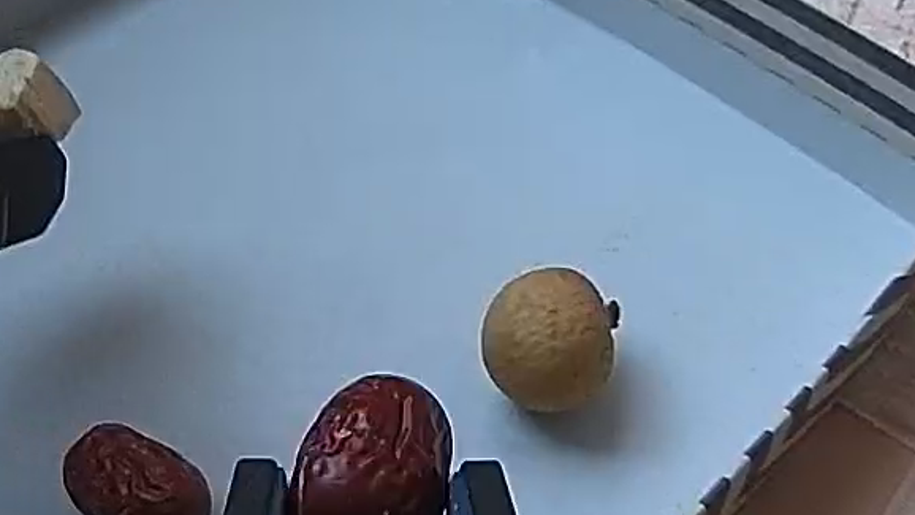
How wide does the tan fruit at 546,333 measure, in millimetres? Reply in plain English.
Answer: Looks like 22 mm.
The tan fruit at 546,333 is how far from the red date at 124,482, in millimetres? Reply in plain English.
Answer: Around 74 mm, point to point.
How much distance separates the camera from the red date at 124,482, in millimetres? Reply in plain English.
Answer: I'd say 155 mm.
What's the camera's distance to the tan fruit at 546,333, in millimetres? Reply in plain English.
Answer: The tan fruit at 546,333 sits about 157 mm away.
